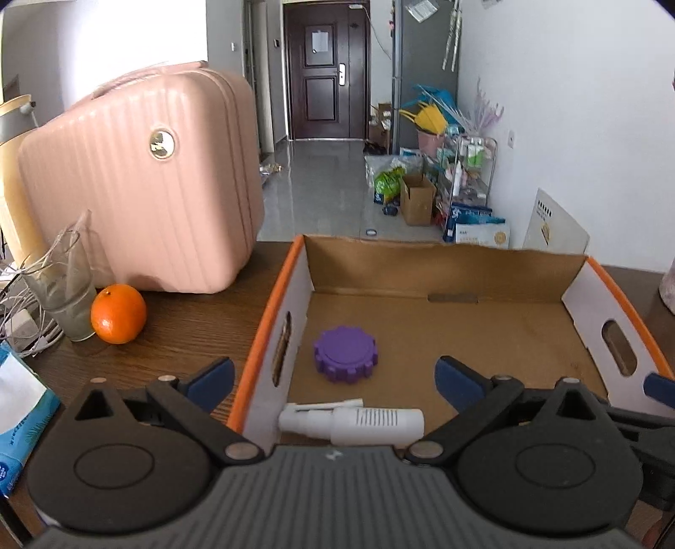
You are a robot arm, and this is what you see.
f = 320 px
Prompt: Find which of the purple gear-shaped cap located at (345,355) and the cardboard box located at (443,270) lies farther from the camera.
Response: The cardboard box.

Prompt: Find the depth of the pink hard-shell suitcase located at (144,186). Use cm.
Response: 23.9 centimeters.

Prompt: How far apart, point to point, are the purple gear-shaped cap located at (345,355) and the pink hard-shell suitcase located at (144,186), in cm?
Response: 23.2 centimeters.

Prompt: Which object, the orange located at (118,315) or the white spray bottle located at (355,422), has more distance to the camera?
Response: The orange.

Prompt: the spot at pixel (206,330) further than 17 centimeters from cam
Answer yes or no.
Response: Yes.

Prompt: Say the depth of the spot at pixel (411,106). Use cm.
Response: 225.4 centimeters.

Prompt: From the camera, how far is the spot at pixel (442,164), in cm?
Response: 192.2 centimeters.

